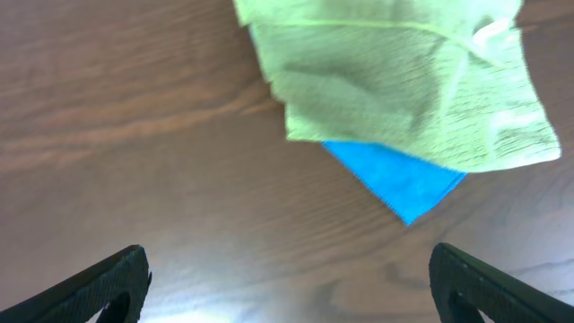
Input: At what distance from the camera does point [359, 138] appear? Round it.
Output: I'd estimate 28 centimetres.
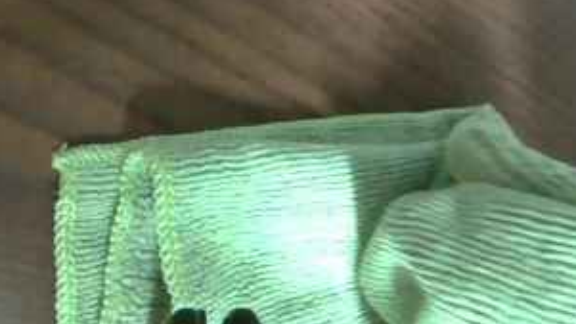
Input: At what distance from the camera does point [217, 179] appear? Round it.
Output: I'd estimate 15 centimetres.
